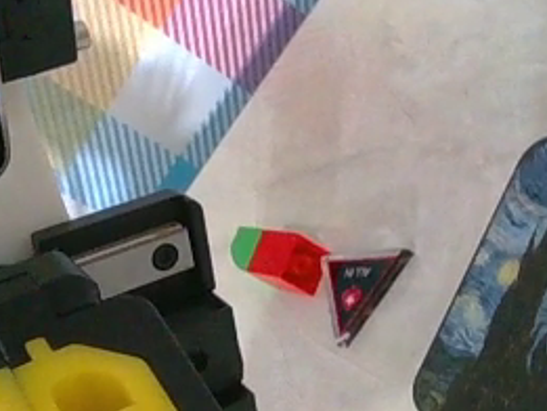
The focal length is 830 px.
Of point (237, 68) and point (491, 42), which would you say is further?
point (237, 68)

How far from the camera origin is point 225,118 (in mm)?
800

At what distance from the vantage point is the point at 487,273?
349 mm

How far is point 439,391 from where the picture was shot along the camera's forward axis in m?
0.339

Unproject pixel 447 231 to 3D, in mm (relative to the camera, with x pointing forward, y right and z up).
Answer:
(481, 98, -16)

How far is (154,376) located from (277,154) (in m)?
0.529

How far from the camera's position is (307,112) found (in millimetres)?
643

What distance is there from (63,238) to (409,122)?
0.414m

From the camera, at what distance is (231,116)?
0.801 meters

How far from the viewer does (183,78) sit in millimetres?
765

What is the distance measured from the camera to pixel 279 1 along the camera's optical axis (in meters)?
0.774

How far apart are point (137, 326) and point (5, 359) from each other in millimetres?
22

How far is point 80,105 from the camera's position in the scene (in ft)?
2.412

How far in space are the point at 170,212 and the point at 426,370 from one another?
20.8cm

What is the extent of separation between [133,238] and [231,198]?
0.502 meters

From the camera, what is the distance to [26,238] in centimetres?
16.1

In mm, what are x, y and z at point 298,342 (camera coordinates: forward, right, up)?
(529, 16, -88)

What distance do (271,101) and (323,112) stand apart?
74 millimetres

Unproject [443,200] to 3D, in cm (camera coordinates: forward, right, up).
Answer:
(49.5, 9.8, 0.2)
